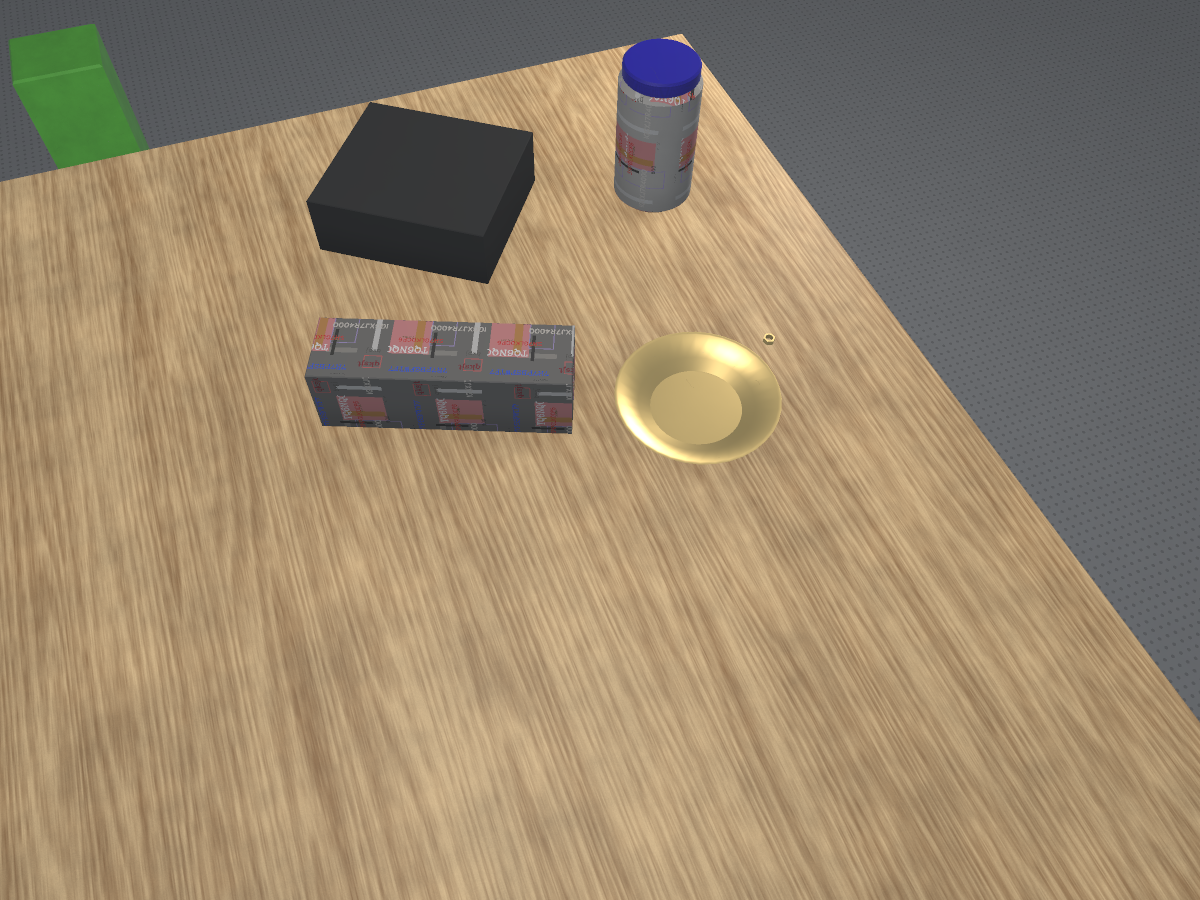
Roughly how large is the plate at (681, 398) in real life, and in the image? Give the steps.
Physical size ≈ 14.2 cm
Edge pixels: (615, 398), (781, 398)
Size in the image = 781 − 615 = 166 px
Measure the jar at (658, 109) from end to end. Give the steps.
Physical size ≈ 16.0 cm
Edge pixels: (653, 212), (662, 39)
Size in the image = √((662 − 653)² + (212 − 39)²) = 173 px
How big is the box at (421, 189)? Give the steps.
Physical size ≈ 18.6 cm
Edge pixels: (326, 170), (520, 210)
Size in the image = √((520 − 326)² + (210 − 170)²) = 198 px
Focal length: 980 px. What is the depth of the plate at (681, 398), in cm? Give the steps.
Depth = focal length × physical size ÷ size in the image = 980 × 14.2 ÷ 166 = 83.8 cm
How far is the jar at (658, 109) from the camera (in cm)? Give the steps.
Depth = focal length × physical size ÷ size in the image = 980 × 16.0 ÷ 173 = 90.6 cm
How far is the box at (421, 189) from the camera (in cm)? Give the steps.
Depth = focal length × physical size ÷ size in the image = 980 × 18.6 ÷ 198 = 92.1 cm
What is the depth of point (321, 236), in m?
0.937
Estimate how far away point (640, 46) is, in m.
0.900
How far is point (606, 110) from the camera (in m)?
1.085
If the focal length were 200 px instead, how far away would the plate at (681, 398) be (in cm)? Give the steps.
Depth = focal length × physical size ÷ size in the image = 200 × 14.2 ÷ 166 = 17.1 cm
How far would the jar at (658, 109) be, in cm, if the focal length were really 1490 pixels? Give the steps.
Depth = focal length × physical size ÷ size in the image = 1490 × 16.0 ÷ 173 = 137.8 cm
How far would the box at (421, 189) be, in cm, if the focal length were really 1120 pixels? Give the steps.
Depth = focal length × physical size ÷ size in the image = 1120 × 18.6 ÷ 198 = 105.2 cm
